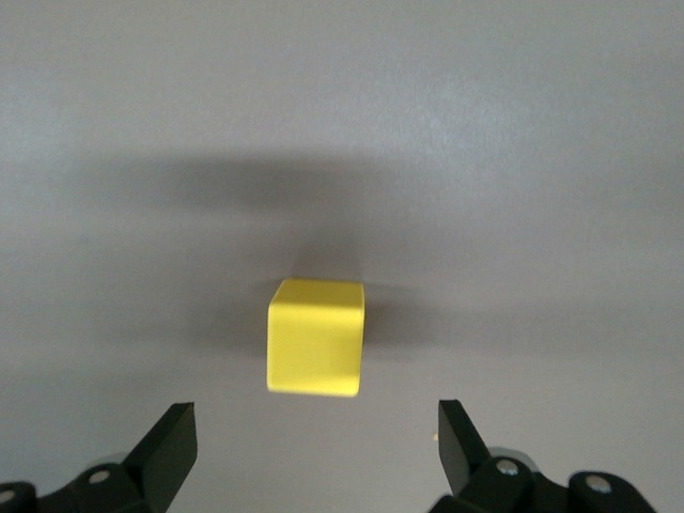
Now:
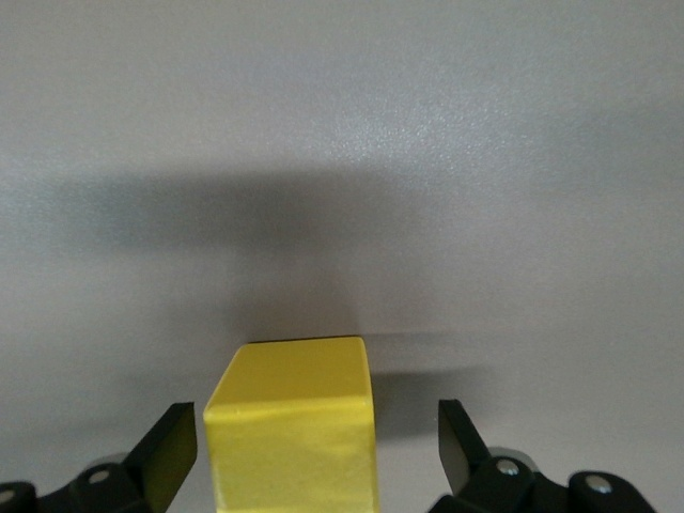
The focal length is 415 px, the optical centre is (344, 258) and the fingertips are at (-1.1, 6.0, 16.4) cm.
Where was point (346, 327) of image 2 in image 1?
[354, 275]
